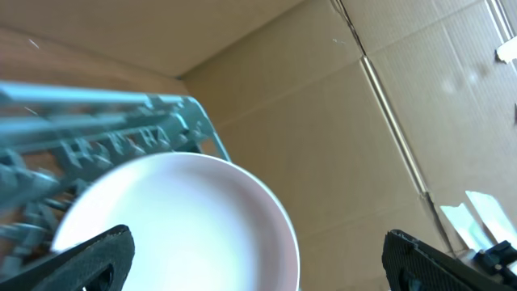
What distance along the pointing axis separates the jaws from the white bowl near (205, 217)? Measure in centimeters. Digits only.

14.3

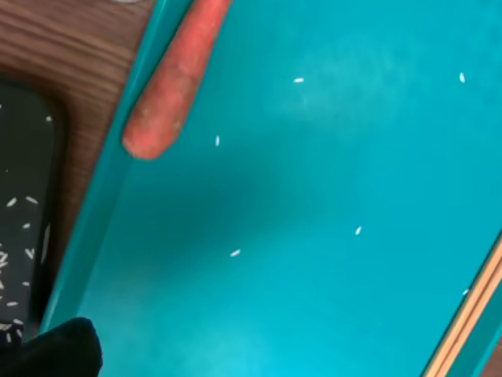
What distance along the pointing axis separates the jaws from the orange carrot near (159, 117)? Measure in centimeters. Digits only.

15.7

